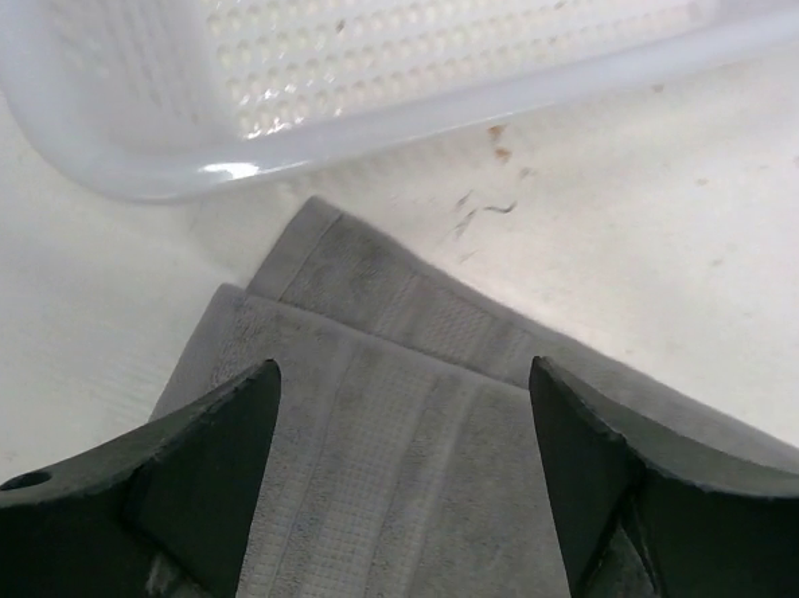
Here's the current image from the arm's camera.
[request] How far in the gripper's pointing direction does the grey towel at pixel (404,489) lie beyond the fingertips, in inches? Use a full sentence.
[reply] The remaining forward travel before the fingers are even with the grey towel at pixel (404,489) is 0.4 inches.
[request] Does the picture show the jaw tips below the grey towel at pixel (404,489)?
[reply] No.
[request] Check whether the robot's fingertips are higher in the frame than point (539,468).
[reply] Yes.
